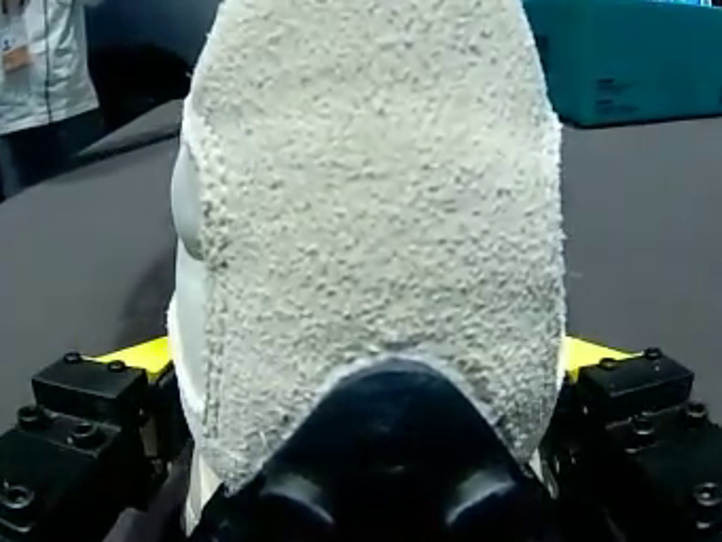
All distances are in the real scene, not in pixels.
| point-to-point distance the spot at column 598, row 335–the spot at column 305, row 187 | 5 inches |
| the spot at column 598, row 335 depth estimate | 6 inches |
| the spot at column 314, row 477 camera range | 2 inches |
| Euclidean distance the spot at column 392, row 358 to the spot at column 515, row 28 | 2 inches |
| estimated 3D distance, the spot at column 424, row 223 to the spot at column 236, row 267 | 1 inch |
